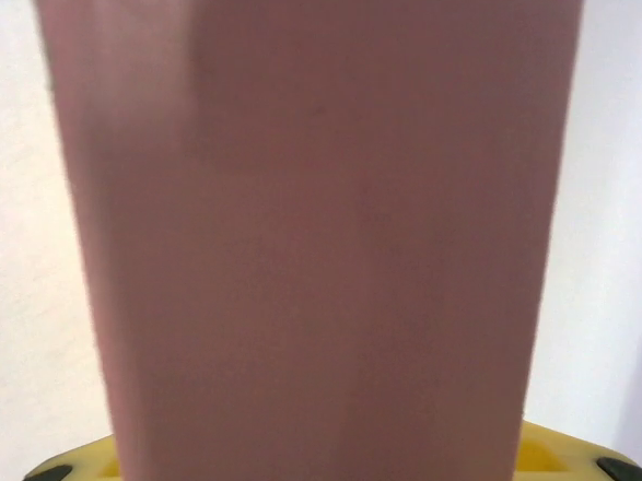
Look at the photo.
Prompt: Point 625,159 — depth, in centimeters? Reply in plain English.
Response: 26.4 cm or so.

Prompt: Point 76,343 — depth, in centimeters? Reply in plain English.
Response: 13.0 cm or so.

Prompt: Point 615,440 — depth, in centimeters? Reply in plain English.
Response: 41.9 cm or so.

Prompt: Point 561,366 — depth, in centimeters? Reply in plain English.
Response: 30.9 cm or so.

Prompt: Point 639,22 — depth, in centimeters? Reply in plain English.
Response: 22.7 cm or so.

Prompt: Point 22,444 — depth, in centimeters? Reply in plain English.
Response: 13.1 cm or so.

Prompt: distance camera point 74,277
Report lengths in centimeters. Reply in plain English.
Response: I'd estimate 12.4 cm.

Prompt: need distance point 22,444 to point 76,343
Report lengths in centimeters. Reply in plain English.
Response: Just about 3.6 cm.

